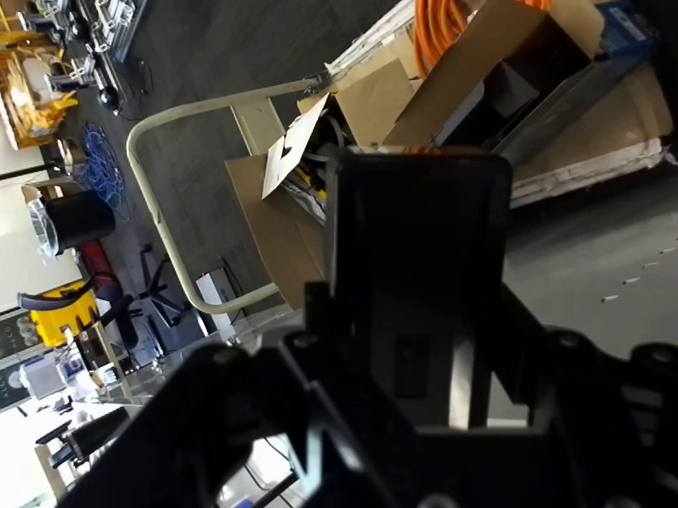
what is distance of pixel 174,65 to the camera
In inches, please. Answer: 97.4 in
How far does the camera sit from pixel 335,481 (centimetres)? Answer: 8.5 cm
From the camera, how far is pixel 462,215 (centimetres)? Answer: 14.2 cm
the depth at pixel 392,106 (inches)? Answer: 42.9 in
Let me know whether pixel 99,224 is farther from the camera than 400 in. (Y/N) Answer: N
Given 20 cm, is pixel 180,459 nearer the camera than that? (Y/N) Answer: Y
